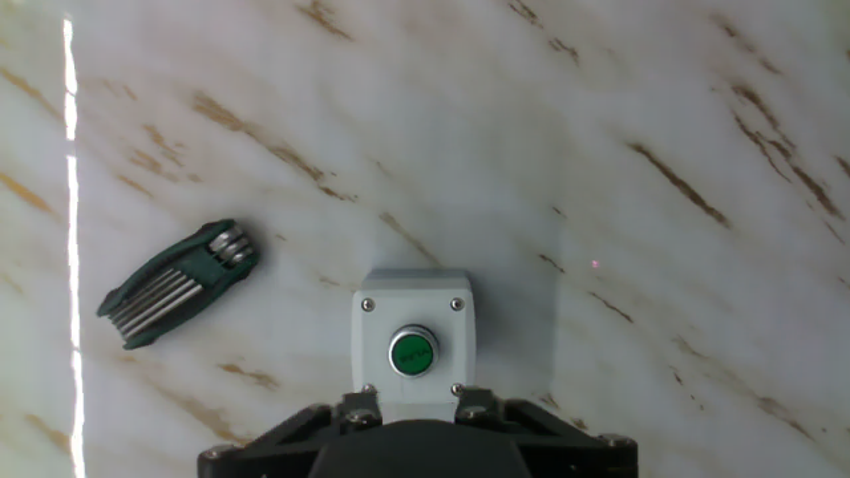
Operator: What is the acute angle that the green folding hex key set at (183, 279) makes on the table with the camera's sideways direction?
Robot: ~34°.
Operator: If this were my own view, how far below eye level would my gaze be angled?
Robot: ~83°.
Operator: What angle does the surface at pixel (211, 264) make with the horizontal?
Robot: ~4°.
